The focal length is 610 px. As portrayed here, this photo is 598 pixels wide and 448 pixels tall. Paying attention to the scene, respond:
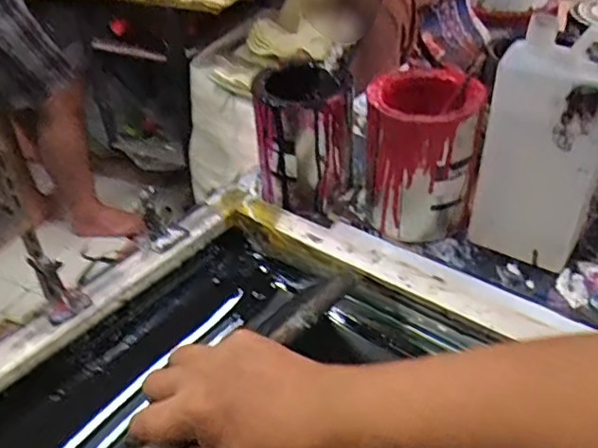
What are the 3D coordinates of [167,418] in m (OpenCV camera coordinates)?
(-0.083, 0.123, 0.382)

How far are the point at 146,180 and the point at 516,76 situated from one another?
1.718 metres

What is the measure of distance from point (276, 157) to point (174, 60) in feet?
4.000

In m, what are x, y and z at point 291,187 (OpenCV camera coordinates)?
(-0.008, -0.041, 0.677)

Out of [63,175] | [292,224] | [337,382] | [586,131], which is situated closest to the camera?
[337,382]

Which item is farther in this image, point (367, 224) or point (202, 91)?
point (202, 91)

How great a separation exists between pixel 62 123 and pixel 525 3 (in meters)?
1.372

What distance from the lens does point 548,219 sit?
0.668 meters

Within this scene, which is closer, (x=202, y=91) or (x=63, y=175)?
(x=202, y=91)

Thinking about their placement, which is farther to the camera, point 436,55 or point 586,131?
point 436,55

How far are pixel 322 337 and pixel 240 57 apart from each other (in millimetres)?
1186

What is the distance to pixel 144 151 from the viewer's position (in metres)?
2.012

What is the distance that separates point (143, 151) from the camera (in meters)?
2.015

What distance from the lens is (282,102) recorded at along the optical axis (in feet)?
2.020

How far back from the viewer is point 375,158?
588 mm

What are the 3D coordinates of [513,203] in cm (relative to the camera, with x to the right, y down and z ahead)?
(23.7, -2.3, 67.2)

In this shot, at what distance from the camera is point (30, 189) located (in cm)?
205.2

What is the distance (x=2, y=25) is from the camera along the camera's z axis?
154.5 centimetres

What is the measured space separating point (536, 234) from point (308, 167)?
10.84 inches

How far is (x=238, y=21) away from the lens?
1.562 meters

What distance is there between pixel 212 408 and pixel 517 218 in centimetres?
45.0

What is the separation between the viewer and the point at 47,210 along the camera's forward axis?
6.884 feet

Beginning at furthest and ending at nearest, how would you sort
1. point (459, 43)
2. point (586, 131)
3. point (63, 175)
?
point (63, 175) → point (459, 43) → point (586, 131)
